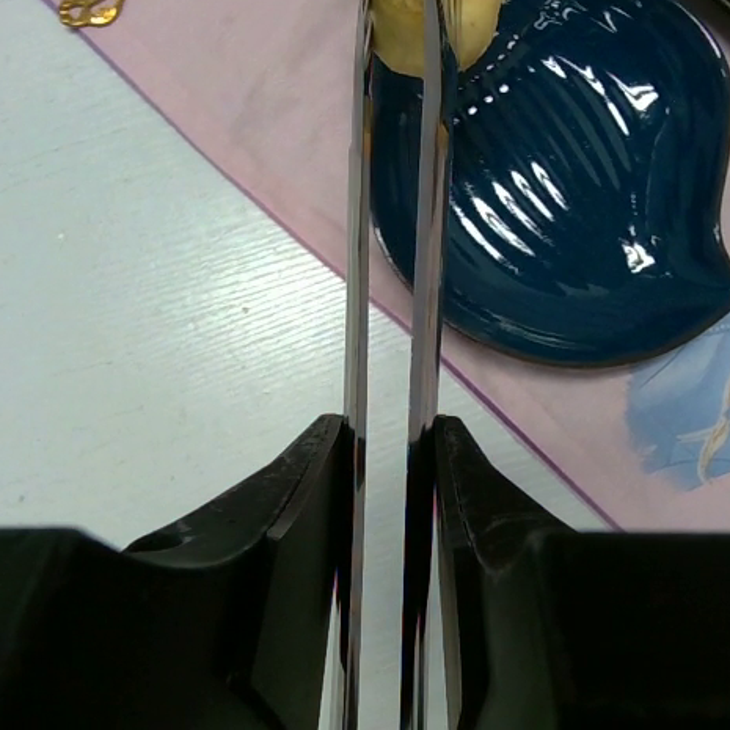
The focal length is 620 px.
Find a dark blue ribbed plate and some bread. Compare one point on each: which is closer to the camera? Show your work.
Dark blue ribbed plate: pixel (597, 182), depth ≈ 25.4 cm
Bread: pixel (478, 11), depth ≈ 18.9 cm
Comparison: 18.9 < 25.4
Closer: bread
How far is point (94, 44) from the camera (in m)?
0.277
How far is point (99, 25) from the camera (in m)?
0.277
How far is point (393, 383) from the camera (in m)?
0.276
